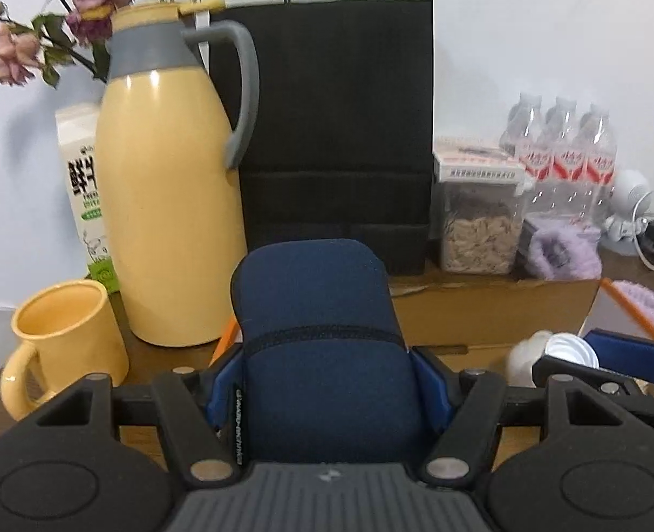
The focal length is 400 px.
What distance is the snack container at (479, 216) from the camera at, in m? 0.457 m
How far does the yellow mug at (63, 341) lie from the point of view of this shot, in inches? 10.4 in
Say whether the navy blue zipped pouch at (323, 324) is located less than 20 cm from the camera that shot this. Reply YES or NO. YES
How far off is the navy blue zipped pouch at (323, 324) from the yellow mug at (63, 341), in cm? 24.5 cm
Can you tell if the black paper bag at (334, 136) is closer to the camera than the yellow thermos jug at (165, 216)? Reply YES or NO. NO
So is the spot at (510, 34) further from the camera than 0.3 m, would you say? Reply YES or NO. YES
